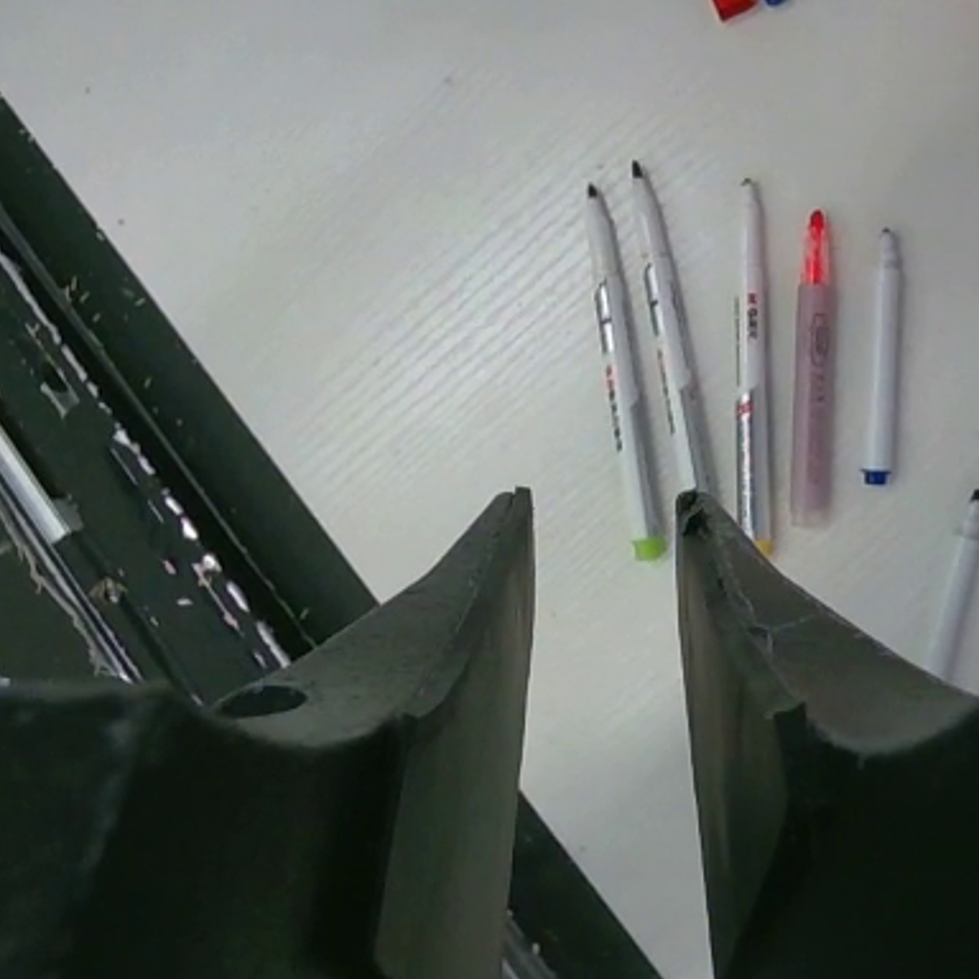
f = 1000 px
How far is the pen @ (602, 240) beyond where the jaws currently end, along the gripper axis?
18.3 cm
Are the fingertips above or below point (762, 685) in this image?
above
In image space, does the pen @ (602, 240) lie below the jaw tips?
no
